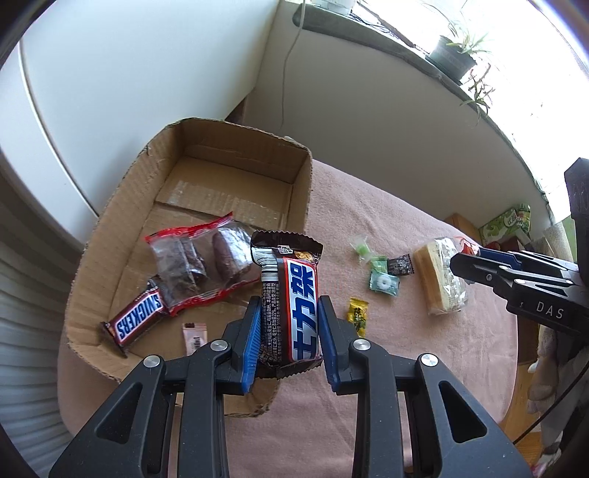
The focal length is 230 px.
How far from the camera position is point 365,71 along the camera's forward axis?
1.525 feet

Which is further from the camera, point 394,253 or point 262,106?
point 262,106

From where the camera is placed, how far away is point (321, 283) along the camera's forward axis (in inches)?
9.83

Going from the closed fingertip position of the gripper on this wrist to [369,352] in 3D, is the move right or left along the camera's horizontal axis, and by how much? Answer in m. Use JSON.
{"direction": "right", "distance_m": 0.029}

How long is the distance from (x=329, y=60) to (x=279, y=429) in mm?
751

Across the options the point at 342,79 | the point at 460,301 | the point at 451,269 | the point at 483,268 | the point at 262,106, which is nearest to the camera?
the point at 483,268

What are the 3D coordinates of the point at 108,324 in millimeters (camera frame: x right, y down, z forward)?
(-151, 67, 138)

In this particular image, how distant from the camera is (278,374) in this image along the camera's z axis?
0.10 m

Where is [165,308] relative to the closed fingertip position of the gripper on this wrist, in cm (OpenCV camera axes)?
(-10.5, 1.9, 3.8)

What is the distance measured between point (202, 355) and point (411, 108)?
2.453 ft

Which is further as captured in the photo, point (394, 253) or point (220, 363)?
point (394, 253)

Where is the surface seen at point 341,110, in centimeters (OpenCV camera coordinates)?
(16.1, -41.3, 59.9)

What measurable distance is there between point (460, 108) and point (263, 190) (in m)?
0.67

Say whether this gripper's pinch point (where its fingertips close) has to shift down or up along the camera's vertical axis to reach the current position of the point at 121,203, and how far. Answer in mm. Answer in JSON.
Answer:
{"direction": "up", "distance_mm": 72}

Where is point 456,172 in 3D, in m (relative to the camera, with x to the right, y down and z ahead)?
(0.631, -0.272, 0.660)

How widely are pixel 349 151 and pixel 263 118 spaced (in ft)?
1.05

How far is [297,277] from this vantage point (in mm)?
122

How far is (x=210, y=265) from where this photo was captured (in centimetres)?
19.1

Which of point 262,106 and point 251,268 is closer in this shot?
point 251,268

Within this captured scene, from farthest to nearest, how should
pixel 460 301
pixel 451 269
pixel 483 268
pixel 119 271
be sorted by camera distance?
pixel 460 301, pixel 119 271, pixel 451 269, pixel 483 268

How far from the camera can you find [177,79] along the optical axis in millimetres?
219

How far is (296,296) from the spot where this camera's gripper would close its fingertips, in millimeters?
18

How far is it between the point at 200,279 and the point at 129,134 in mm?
184

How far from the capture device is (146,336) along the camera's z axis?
6.46 inches

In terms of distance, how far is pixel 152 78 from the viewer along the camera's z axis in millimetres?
170

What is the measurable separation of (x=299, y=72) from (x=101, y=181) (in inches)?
23.36

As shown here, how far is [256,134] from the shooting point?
0.762ft
